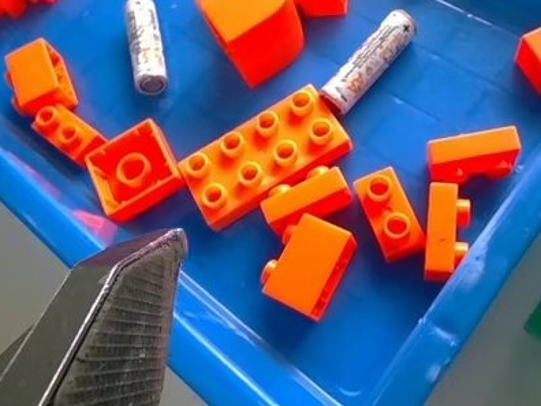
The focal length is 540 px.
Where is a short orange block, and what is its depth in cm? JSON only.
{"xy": [301, 279], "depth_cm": 17.3}
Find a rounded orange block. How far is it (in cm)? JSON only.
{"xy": [249, 11], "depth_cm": 20.4}
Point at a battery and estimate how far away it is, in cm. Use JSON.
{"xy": [368, 63], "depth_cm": 20.8}
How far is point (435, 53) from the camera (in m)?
0.218
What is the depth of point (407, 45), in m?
0.221
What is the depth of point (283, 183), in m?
0.194
